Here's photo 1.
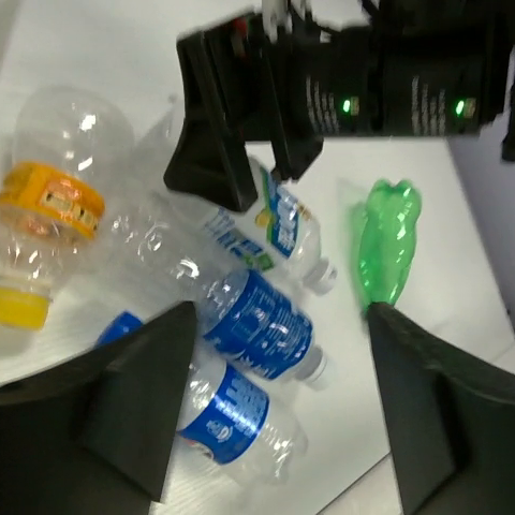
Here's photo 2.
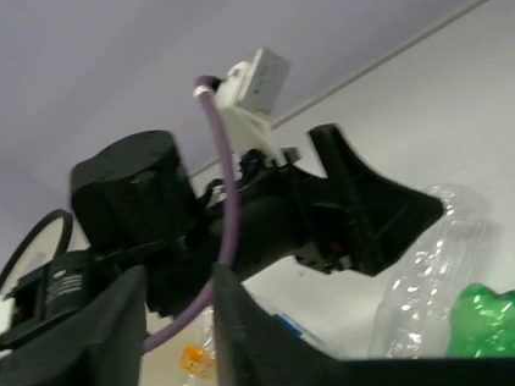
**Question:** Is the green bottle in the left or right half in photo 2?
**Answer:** Right

